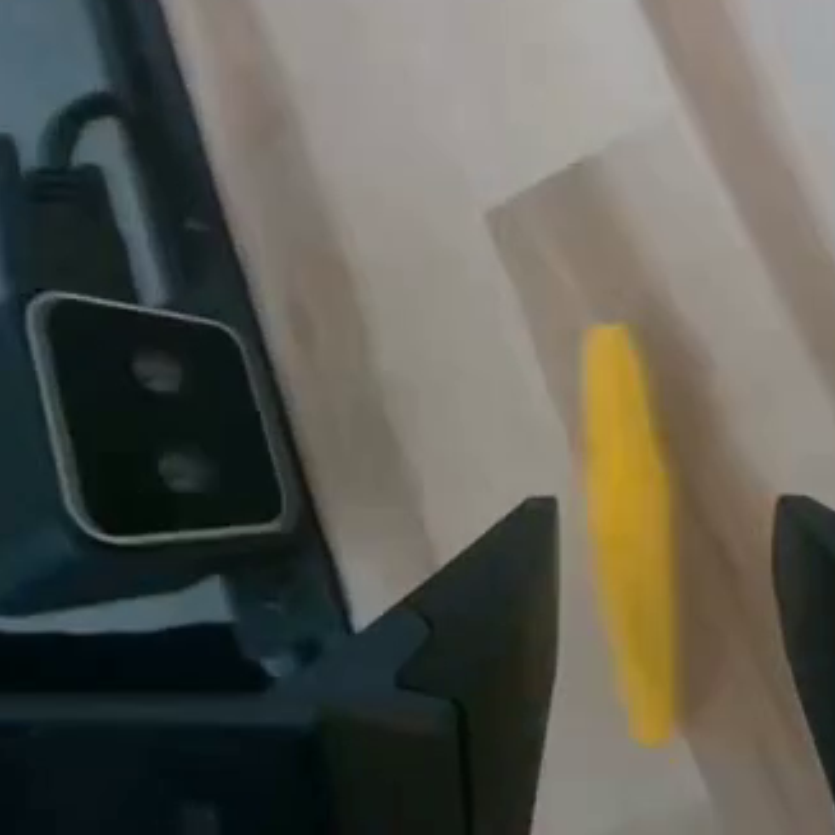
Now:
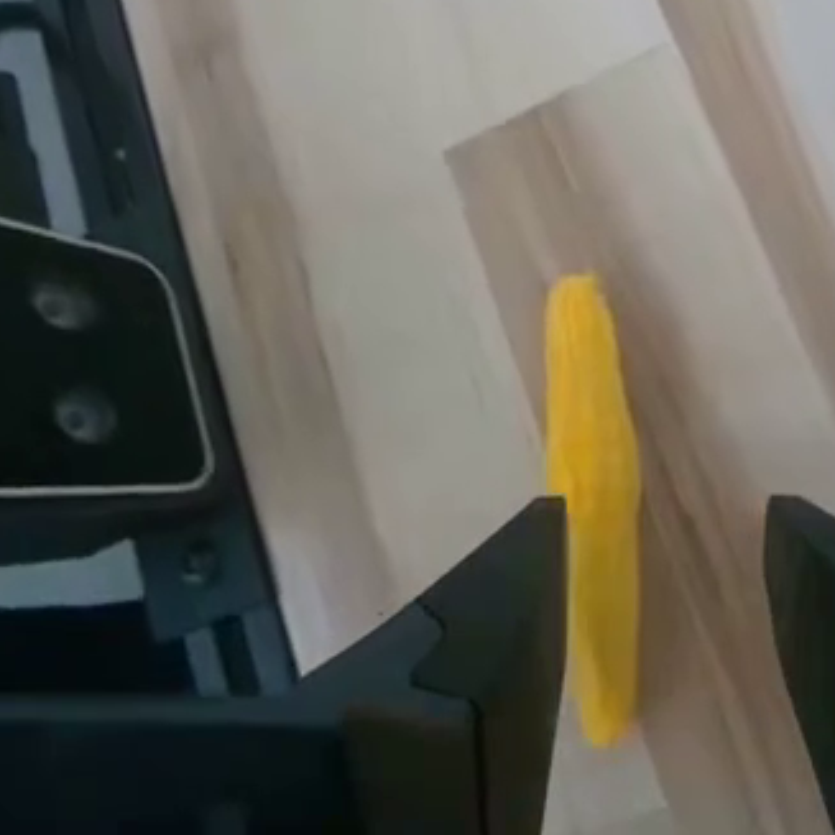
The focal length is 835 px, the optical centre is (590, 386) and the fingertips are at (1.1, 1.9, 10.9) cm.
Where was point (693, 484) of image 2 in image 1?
[721, 512]
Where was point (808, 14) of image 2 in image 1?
[804, 74]
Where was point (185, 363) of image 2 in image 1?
[260, 414]
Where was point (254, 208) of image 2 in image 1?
[313, 269]
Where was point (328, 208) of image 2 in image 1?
[381, 267]
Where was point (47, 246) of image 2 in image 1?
[144, 321]
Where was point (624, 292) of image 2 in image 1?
[652, 338]
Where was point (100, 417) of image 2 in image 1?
[197, 469]
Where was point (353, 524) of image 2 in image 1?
[418, 555]
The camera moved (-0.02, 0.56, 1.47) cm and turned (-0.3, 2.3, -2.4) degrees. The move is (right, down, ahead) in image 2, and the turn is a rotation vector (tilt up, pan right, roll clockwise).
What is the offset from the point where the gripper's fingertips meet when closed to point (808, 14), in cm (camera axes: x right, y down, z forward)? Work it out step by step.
Match in image 1: (804, 74)
Lens distortion: small
Corrected for the turn = (804, 74) rotated by (0.3, -2.3, 2.4) degrees = (782, 81)
Disparity in y = 81 - 14 = 67 px
Pixels from centre = 81 - 386 = -305 px
Depth = (focal length · move down - pixels from centre · move ahead) / disparity = (835 · 0.56 - (-305) · 1.47) / 67 = (467.6 - (-448.35)) / 67 = 915.95 / 67 = 13.7 cm
Right of the camera = (x - centre x) · depth / focal length = (808 - 590) · 13.7 / 835 = 3.6 cm
Down from the camera = (y - centre y) · depth / focal length = (14 - 386) · 13.7 / 835 = -6.1 cm
Offset = (right, down, depth) - fingertips = (3.6, -6.1, 13.7) - (1.1, 1.9, 10.9) = (2.5, -8.0, 2.8) cm
Between the fingers? no
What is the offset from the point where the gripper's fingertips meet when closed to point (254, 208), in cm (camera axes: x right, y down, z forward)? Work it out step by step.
Match in image 1: (313, 269)
Lens distortion: small
Corrected for the turn = (313, 269) rotated by (0.3, -2.3, 2.4) degrees = (280, 250)
Disparity in y = 250 - 208 = 42 px
Pixels from centre = 250 - 386 = -136 px
Depth = (focal length · move down - pixels from centre · move ahead) / disparity = (835 · 0.56 - (-136) · 1.47) / 42 = (467.6 - (-199.92)) / 42 = 667.52 / 42 = 15.9 cm
Right of the camera = (x - centre x) · depth / focal length = (254 - 590) · 15.9 / 835 = -6.4 cm
Down from the camera = (y - centre y) · depth / focal length = (208 - 386) · 15.9 / 835 = -3.4 cm
Offset = (right, down, depth) - fingertips = (-6.4, -3.4, 15.9) - (1.1, 1.9, 10.9) = (-7.5, -5.3, 5.0) cm
Between the fingers? no
